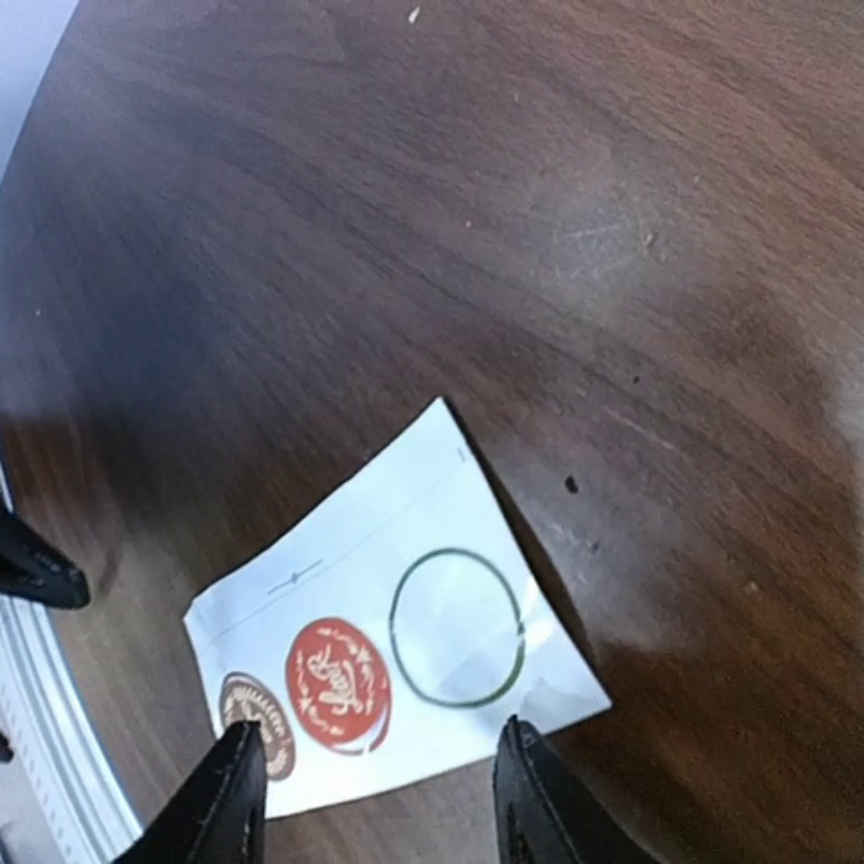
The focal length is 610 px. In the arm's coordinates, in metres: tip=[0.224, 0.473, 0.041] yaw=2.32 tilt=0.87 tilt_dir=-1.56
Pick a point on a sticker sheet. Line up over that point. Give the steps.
Sticker sheet: pixel (384, 638)
Spot straight below the gripper: (468, 713)
Gap right in the image ≈ -0.021 m
Gap up in the image ≈ 0.013 m
Image right, in the arm's axes = (cos(yaw), sin(yaw)) = (cos(2.32), sin(2.32)) = (-0.681, 0.732)
Image up, in the arm's axes = (-sin(yaw), cos(yaw)) = (-0.732, -0.681)
Move = gap right × image right + gap up × image up = -0.021 × (-0.681, 0.732) + 0.013 × (-0.732, -0.681) = (0.005, -0.024) m
Target = tip + move = (0.224, 0.473) + (0.005, -0.024) = (0.229, 0.449) m
Length of the move = √(0.005² + (-0.024)²) = 0.025 m
Lined up to begin with (within 0.02 m)? 0.025 ≥ 0.02, so no
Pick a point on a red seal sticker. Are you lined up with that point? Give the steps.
Red seal sticker: pixel (335, 670)
Spot straight below the gripper: (468, 713)
Gap right in the image ≈ -0.036 m
Gap up in the image ≈ 0.004 m
Image right, in the arm's axes = (cos(yaw), sin(yaw)) = (cos(2.32), sin(2.32)) = (-0.681, 0.732)
Image up, in the arm's axes = (-sin(yaw), cos(yaw)) = (-0.732, -0.681)
Move = gap right × image right + gap up × image up = -0.036 × (-0.681, 0.732) + 0.004 × (-0.732, -0.681) = (0.022, -0.029) m
Target = tip + move = (0.224, 0.473) + (0.022, -0.029) = (0.246, 0.444) m
Length of the move = √(0.022² + (-0.029)²) = 0.036 m
Lined up (within 0.02 m)? 0.036 ≥ 0.02, so no
